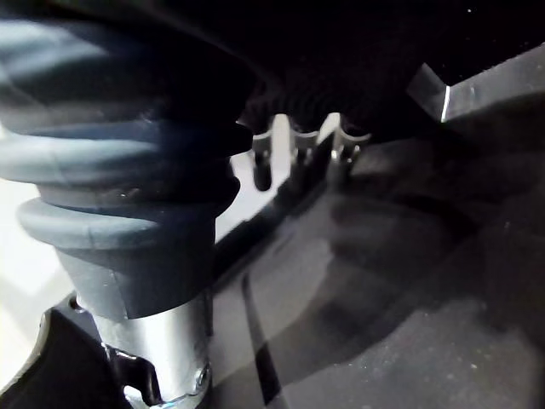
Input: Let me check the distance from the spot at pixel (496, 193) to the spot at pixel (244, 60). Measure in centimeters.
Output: ~8.0 cm
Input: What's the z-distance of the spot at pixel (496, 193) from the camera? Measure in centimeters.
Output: ~7.6 cm
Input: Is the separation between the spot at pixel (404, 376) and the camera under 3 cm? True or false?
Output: false
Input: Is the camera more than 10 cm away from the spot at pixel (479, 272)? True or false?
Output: false
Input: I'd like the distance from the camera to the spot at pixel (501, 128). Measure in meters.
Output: ~0.085 m
